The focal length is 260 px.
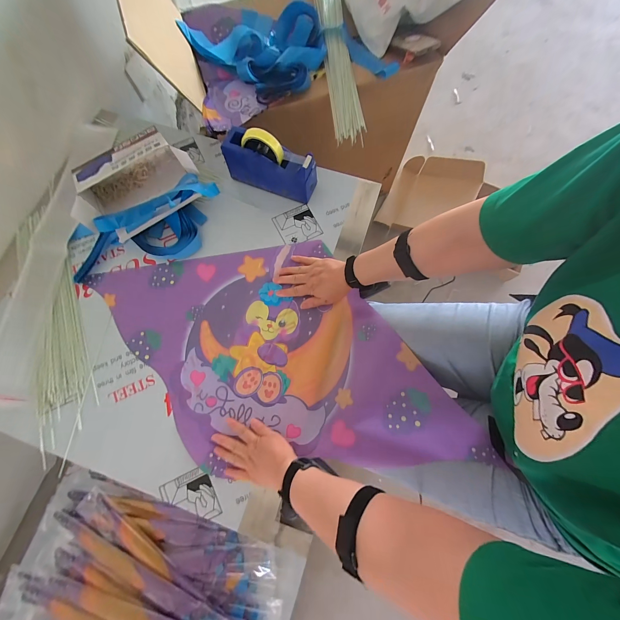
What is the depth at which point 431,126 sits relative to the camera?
1.148 meters

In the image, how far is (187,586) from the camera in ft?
2.307

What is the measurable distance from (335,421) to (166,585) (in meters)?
0.713

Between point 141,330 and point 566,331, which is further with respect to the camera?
point 141,330

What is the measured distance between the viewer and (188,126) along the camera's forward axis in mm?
1018

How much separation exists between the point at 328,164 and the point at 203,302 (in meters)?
0.636

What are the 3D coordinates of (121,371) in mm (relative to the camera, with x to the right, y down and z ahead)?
(-388, 127, 541)

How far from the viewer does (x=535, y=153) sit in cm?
117.3

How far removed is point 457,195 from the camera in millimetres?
1076

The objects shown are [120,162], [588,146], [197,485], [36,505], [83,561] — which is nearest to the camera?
[588,146]

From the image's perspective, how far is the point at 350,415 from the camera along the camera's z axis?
0.482 meters

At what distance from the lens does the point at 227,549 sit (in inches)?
28.92

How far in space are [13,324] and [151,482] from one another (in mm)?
466

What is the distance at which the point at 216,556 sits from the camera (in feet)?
2.384

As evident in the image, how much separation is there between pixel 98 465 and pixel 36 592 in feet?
1.865

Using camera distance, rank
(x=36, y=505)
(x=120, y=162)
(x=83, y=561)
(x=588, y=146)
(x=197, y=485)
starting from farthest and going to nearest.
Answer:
(x=36, y=505) → (x=83, y=561) → (x=120, y=162) → (x=197, y=485) → (x=588, y=146)

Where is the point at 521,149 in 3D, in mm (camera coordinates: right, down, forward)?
(938, -710, 1165)

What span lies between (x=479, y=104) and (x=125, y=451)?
5.873ft

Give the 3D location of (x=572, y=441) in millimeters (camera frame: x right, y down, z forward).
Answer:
(202, 101, 202)

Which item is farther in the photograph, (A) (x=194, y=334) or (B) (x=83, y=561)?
(B) (x=83, y=561)

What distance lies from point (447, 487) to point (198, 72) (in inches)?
40.95

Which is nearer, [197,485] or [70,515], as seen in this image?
[197,485]

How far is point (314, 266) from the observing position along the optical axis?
0.568m
